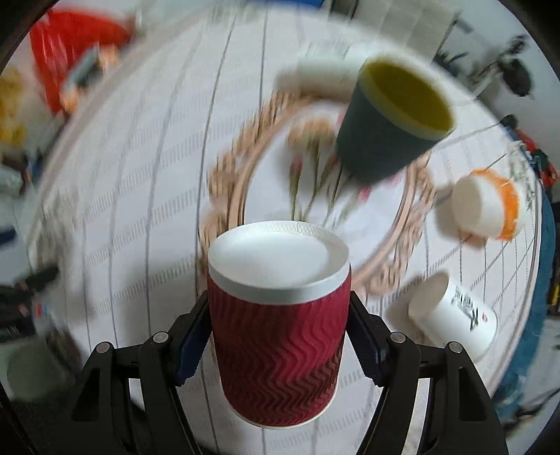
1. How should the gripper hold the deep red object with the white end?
Grip it evenly on both sides with gentle pressure so it doesn't get crushed or slip out.
2. Answer this for the image: pixel (291,131) closer to the camera than the red ribbed paper cup at (280,354)? (Y/N)
N
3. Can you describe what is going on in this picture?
A dark gripper reaches in from the bottom of the view around a deep red object with a white end. Beyond it is a pale round surface with a brown ring on it, where a dark green and yellowish object and several small white or orange-and-white items are lying. The edges of the scene are dark and cluttered, with a bright red item at the top left.
4. Is pixel (265,371) further back in the scene than pixel (352,239)? (Y/N)
N
5. From this vantage point, how far off is pixel (450,257)?
188 millimeters
